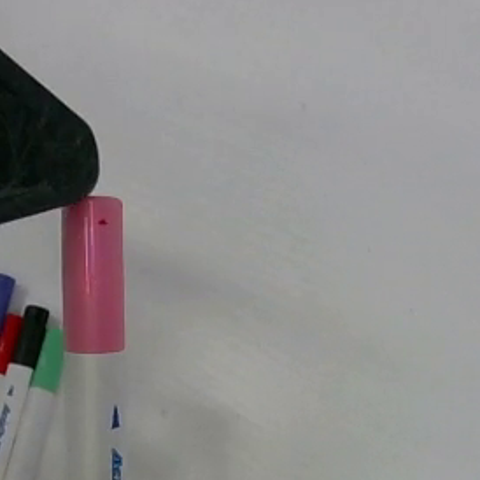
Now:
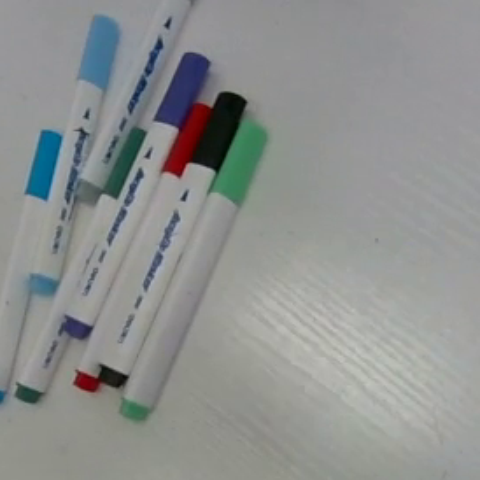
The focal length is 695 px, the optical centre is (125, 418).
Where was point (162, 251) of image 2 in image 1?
out of view
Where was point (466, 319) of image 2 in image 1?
[236, 470]
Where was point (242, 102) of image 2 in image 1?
[46, 313]
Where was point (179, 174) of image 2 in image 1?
[3, 373]
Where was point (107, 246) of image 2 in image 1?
out of view
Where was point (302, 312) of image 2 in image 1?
hidden
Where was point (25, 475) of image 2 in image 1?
out of view
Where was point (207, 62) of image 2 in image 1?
[13, 281]
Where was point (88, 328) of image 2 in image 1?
out of view
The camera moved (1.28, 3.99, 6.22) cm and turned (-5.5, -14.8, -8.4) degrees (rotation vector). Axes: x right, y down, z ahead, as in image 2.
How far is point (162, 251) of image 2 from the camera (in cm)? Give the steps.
Match in image 1: out of view, so can't triangulate
Depth ≈ 26.6 cm
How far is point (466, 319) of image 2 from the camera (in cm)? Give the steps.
Match in image 1: (236, 470)
Lens distortion: small
Without the rotation = (236, 470) rotated by (5.5, 14.8, 8.4) degrees = (426, 435)
Disparity in y = 435 − 319 = 116 px
Pixels from centre = 435 − 418 = 17 px
Depth = (focal length × move down − pixels from centre × move ahead) ÷ disparity = (695 × 3.99 − 17 × 6.22) ÷ 116 = (2773.05 − 105.74) ÷ 116 = 2667.31 ÷ 116 = 23.0 cm
